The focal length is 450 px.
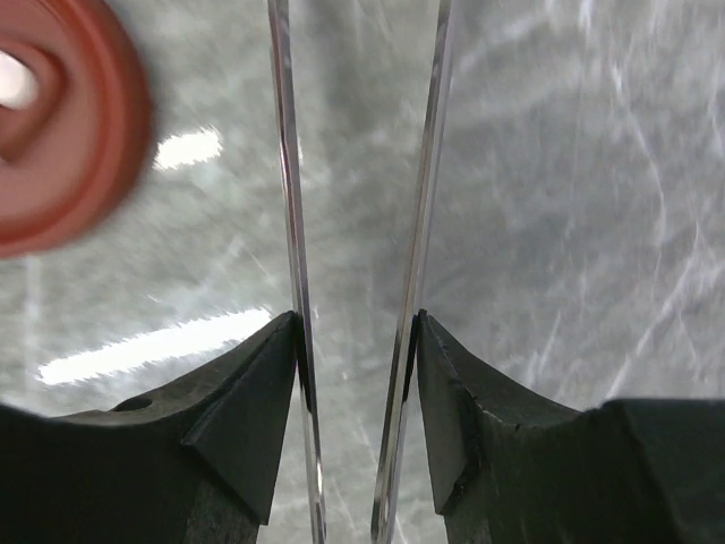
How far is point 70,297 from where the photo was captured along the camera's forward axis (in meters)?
0.189

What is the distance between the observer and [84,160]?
163 millimetres

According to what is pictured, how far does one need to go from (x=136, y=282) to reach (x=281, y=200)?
72mm

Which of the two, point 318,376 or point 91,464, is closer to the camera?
point 91,464

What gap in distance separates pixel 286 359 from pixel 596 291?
0.156m

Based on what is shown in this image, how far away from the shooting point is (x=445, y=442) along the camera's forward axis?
88 mm

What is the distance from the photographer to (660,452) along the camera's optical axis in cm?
3.1

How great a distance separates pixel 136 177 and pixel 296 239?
68 millimetres

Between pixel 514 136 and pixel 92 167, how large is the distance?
0.168 metres

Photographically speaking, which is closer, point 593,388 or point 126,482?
point 126,482

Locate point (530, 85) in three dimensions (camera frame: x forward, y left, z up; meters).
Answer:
(0.187, -0.067, 0.077)

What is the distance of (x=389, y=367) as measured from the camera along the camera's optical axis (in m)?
0.211

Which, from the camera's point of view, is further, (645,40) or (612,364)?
(612,364)

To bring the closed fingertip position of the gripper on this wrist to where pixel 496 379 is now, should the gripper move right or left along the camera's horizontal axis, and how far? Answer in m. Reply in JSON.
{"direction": "right", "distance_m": 0.031}

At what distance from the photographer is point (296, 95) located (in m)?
0.179

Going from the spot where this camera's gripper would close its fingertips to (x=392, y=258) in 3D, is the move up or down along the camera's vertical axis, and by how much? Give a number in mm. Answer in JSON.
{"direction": "up", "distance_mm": 23}

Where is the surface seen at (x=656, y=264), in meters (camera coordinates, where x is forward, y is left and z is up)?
(0.212, -0.137, 0.002)

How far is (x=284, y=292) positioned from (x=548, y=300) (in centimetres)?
12.3

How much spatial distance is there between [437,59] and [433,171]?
1.77 inches

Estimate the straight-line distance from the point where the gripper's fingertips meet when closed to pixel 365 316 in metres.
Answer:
0.055

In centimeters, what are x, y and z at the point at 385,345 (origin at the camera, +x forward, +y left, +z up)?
(20.8, -0.7, -3.5)

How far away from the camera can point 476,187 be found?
7.66 inches

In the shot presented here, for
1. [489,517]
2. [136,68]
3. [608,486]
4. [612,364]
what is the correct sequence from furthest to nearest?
[612,364] → [136,68] → [489,517] → [608,486]

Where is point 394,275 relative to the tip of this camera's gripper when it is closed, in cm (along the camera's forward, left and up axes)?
(5.1, -1.6, 1.6)

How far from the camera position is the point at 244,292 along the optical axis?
196mm

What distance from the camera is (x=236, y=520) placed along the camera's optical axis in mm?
86

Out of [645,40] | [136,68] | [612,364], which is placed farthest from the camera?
[612,364]
